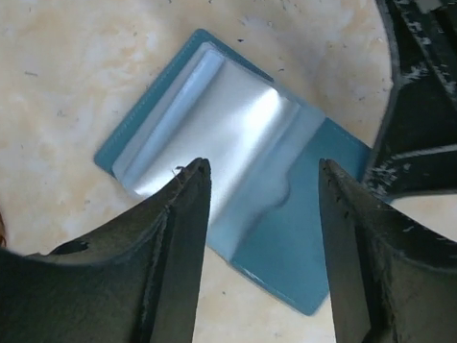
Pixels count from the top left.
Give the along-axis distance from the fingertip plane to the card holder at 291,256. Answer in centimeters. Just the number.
1.1
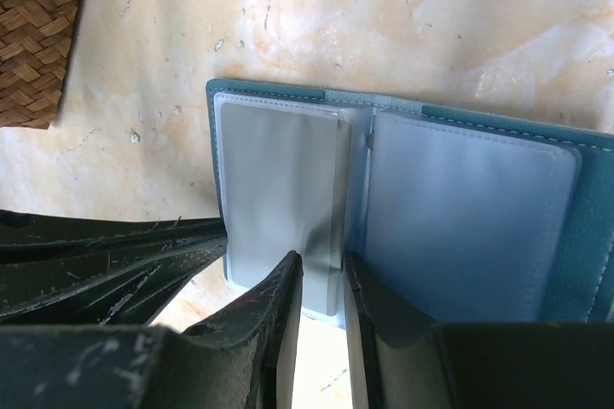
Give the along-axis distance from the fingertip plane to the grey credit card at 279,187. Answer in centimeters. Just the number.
2.1
